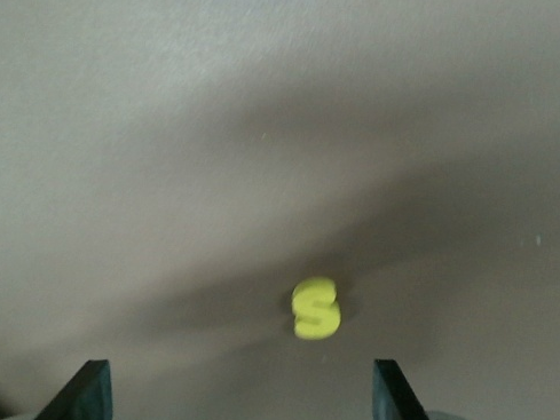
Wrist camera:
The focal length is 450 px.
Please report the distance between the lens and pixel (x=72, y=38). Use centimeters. 17.1 cm
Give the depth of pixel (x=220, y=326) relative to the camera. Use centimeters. 20.6 cm
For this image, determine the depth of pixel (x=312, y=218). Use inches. 7.5 in
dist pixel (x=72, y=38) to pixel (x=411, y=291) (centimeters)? 17.7 cm
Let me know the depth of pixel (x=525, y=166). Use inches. 7.2 in
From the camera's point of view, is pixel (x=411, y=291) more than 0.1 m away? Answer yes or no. yes
